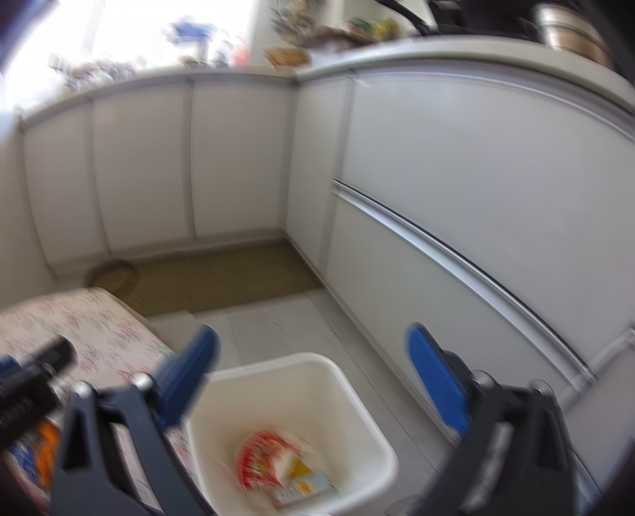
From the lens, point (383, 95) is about 16.7 in away.
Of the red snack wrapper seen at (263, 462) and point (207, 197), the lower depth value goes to the red snack wrapper seen at (263, 462).
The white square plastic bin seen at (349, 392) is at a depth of 11.6 in.
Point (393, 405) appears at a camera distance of 20.7 in.
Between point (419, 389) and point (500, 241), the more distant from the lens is point (419, 389).
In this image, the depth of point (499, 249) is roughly 11.1 in.
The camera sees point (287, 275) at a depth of 37.5 in.
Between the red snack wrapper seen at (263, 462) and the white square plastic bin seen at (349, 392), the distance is 9.3 in.
